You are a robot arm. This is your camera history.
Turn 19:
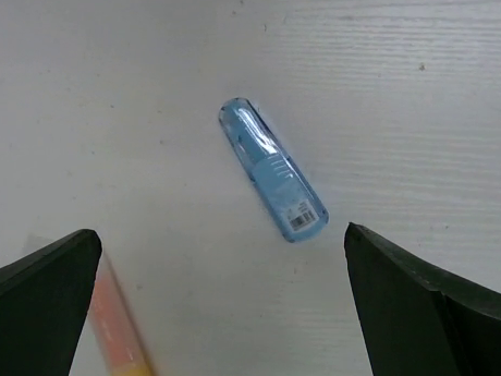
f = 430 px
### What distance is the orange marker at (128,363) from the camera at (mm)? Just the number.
264

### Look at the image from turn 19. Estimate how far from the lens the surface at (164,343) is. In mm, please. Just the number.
270

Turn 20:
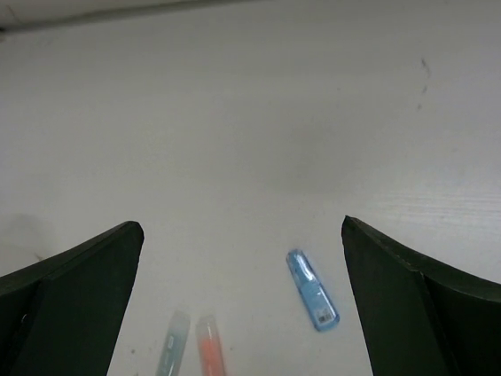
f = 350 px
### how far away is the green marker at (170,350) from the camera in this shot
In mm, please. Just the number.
404

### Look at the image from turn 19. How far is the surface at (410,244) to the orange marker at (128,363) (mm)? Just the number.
183

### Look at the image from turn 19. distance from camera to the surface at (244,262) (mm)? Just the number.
256

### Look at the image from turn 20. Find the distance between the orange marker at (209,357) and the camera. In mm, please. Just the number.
386

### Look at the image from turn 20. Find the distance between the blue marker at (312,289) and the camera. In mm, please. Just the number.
360

